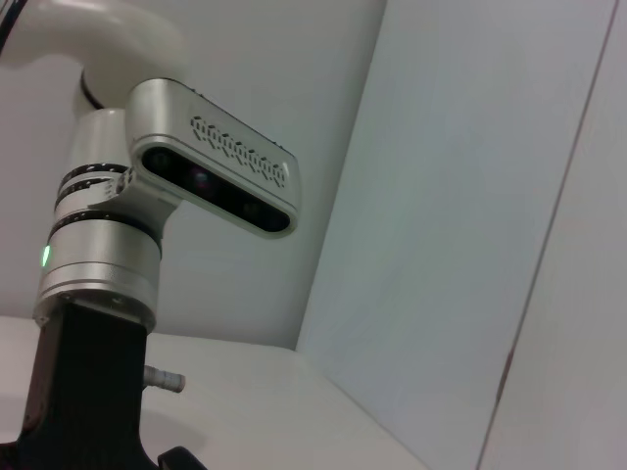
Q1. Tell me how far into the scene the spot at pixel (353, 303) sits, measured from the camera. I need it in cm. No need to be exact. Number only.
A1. 85

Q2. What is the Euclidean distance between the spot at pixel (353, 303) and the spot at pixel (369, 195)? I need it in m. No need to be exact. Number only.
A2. 0.16

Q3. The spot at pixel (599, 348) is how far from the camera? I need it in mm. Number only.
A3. 535

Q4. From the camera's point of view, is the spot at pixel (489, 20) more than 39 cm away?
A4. yes

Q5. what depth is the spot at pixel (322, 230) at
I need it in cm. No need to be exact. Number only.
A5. 94

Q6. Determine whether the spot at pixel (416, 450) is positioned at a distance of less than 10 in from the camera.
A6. no

